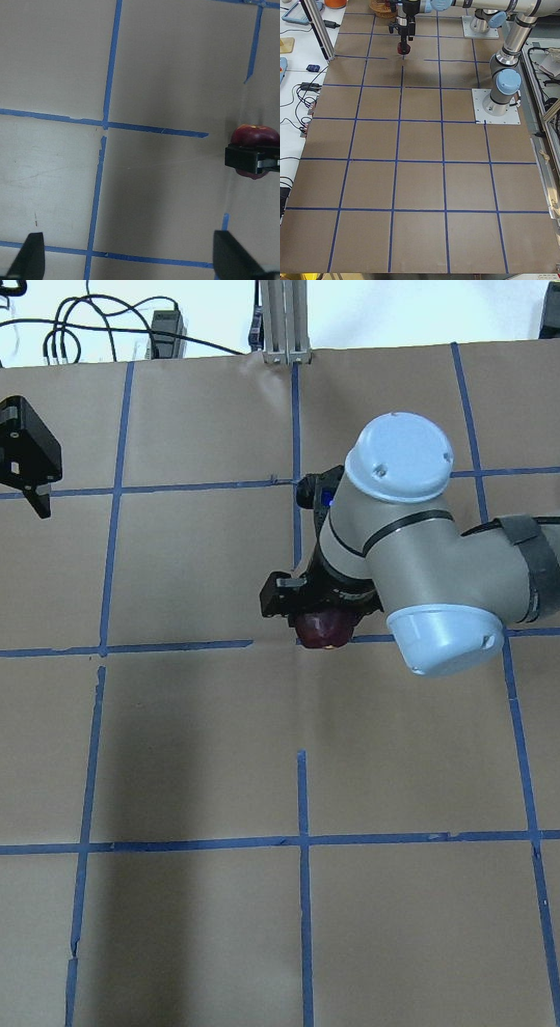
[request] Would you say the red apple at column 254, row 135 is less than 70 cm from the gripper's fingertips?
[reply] Yes
